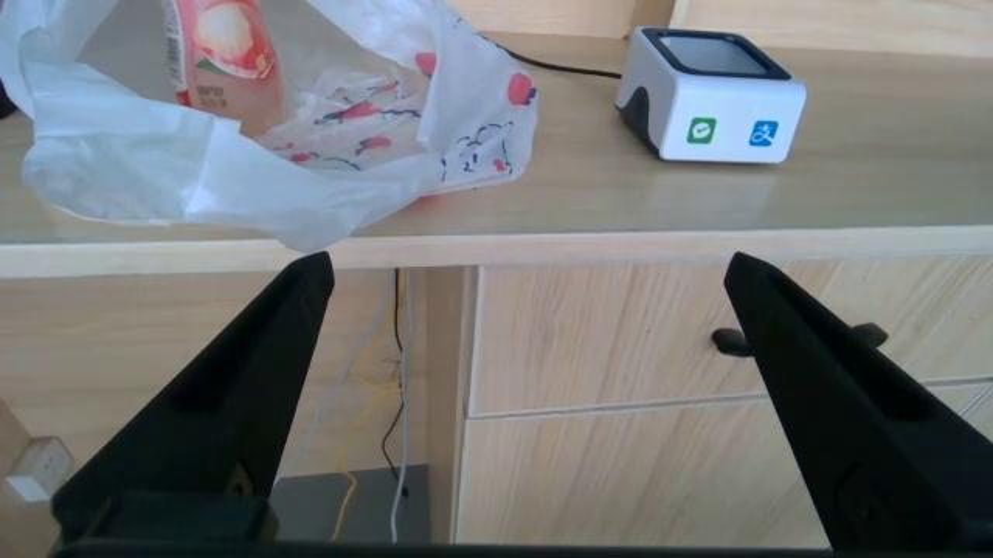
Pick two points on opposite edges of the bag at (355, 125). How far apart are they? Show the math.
Real size: about 25.1 cm
Endpoints: (34, 125), (536, 125)
Size in pixels = 536 - 34 = 502 px
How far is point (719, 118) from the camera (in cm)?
32.2
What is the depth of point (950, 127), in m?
0.50
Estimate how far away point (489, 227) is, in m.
0.29
